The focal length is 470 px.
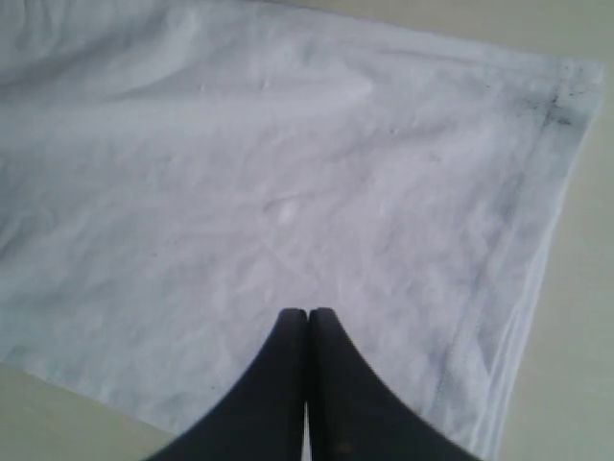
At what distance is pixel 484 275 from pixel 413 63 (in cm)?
11.7

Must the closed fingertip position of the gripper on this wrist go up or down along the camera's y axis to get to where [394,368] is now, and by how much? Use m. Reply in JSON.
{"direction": "down", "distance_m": 0.047}

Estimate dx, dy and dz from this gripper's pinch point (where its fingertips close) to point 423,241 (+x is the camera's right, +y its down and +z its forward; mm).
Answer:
(62, -17, 125)

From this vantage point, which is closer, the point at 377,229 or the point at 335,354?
the point at 335,354

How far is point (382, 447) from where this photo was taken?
0.063m

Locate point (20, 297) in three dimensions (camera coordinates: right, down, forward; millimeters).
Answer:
(-165, 49, 276)

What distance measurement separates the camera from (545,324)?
9.10 inches

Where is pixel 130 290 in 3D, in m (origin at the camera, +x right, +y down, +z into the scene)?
(-0.098, 0.044, 0.267)

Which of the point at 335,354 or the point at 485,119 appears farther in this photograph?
the point at 485,119

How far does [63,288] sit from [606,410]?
288mm

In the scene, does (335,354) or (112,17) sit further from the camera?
(112,17)

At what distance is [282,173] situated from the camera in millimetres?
261

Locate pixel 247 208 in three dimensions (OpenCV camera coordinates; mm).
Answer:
(-32, -2, 262)

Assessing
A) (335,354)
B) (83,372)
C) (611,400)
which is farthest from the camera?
(83,372)

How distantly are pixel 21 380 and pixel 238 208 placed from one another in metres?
0.159

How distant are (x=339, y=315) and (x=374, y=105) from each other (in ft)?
0.375

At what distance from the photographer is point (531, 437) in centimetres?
22.6

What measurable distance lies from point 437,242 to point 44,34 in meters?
0.264

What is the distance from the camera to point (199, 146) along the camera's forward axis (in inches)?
10.63

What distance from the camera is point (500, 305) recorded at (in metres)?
0.236

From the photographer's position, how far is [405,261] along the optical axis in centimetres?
24.5

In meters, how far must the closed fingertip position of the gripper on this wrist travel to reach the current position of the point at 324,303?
0.131

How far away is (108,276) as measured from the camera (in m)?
0.270

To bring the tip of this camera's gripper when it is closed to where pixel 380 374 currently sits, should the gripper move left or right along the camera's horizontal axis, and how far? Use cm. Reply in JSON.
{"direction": "right", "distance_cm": 3.8}

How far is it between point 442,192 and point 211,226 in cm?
12.6

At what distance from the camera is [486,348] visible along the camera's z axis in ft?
0.769

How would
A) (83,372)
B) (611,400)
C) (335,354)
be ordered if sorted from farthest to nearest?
1. (83,372)
2. (611,400)
3. (335,354)
